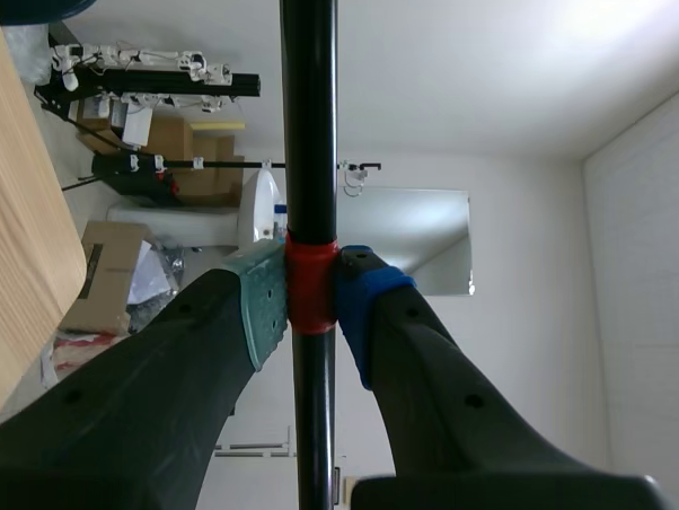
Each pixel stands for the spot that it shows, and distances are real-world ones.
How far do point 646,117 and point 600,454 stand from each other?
69.33 inches

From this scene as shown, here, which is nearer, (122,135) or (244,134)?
(122,135)

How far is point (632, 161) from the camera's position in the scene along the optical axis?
84.92 inches

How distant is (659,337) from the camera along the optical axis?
1.968 m

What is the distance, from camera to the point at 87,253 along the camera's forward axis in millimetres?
1899

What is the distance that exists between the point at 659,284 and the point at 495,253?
80.7 cm

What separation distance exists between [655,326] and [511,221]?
900 mm

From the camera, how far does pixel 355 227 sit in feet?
8.505

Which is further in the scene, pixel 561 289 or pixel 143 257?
pixel 561 289

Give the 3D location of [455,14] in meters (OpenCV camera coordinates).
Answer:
(0.406, -0.846, 1.509)

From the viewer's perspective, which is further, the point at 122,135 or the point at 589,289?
the point at 589,289

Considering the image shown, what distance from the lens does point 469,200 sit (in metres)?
2.566

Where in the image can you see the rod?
(308,114)

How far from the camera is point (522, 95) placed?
6.431 feet

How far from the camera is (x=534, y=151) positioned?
2497mm

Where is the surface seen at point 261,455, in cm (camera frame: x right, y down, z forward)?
(-38.8, 99.3, 220.7)

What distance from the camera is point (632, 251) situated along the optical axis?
2.154 meters

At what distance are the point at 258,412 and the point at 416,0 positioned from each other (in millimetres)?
1978
